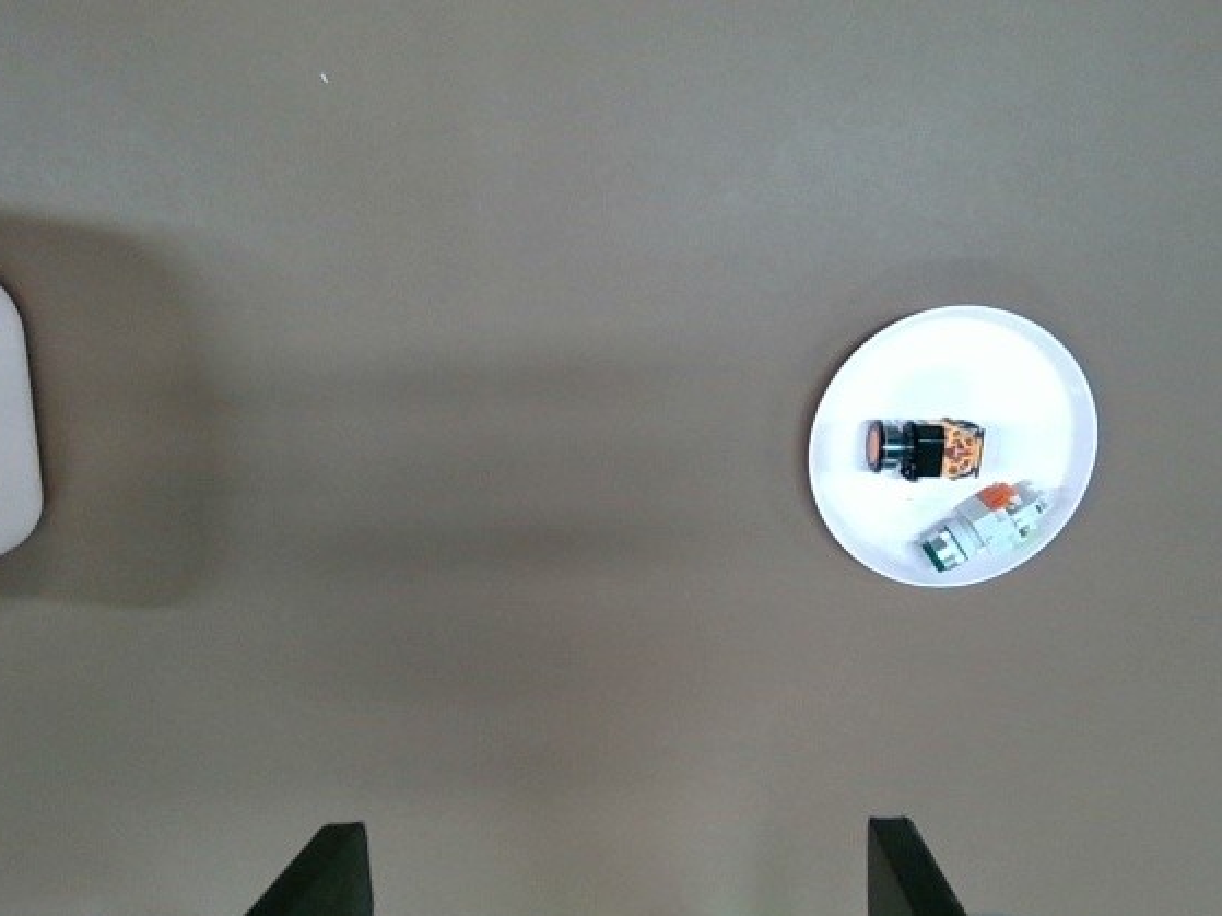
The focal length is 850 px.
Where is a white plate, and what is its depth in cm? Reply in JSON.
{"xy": [982, 366], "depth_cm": 53.5}
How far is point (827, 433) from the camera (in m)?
0.548
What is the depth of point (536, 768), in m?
0.635
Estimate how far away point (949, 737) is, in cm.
62.3
